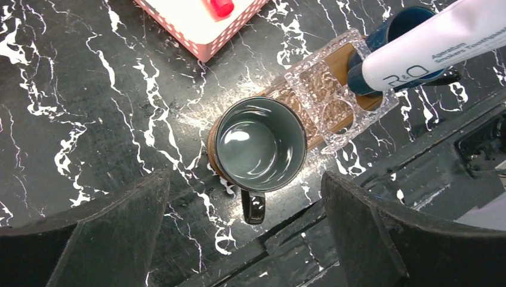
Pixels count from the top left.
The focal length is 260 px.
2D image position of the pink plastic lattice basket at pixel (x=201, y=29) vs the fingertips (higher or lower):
Higher.
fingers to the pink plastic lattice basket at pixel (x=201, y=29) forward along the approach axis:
0.265 m.
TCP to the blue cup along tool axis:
0.227 m.
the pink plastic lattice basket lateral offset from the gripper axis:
0.062 m to the left.
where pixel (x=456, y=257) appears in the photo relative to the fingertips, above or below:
Below.
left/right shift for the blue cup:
0.192 m to the right.
